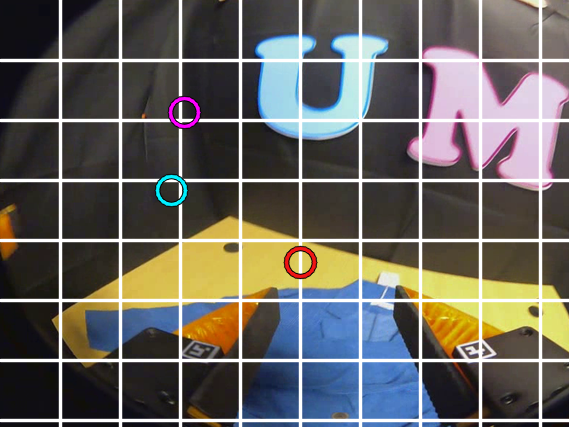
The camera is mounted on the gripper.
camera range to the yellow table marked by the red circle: 58.3 cm
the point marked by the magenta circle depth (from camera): 62.6 cm
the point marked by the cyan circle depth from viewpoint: 71.2 cm
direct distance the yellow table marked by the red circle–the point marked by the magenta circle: 61.6 cm
